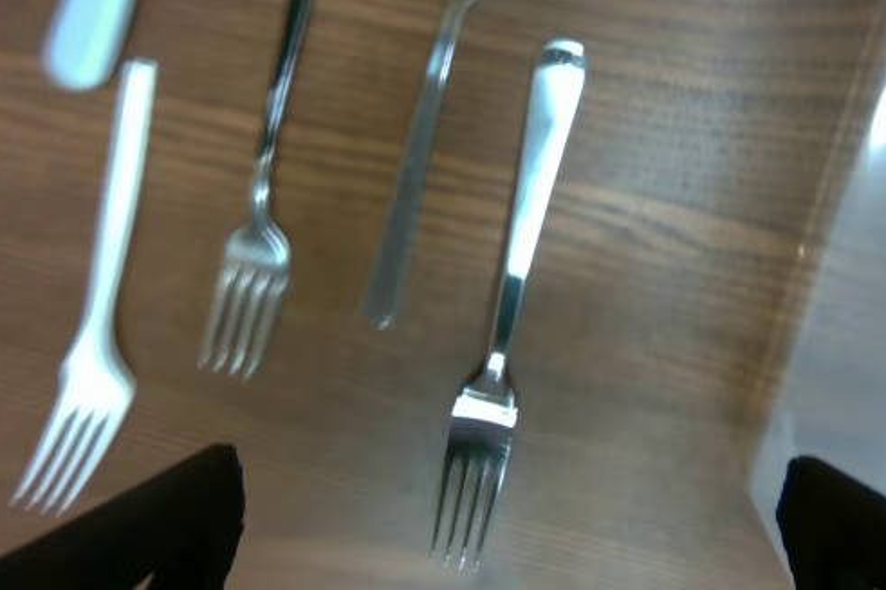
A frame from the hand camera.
how far forward along the gripper's pointing direction is the white fork located at <98, 385> relative to the finger tips Answer: 115 mm
how far forward along the gripper's pointing direction is the metal utensil handle located at <558, 78> relative to the finger tips Answer: 143 mm
lateral/vertical alignment correction for the metal utensil handle located at <558, 78> Answer: right 16 mm, then up 41 mm
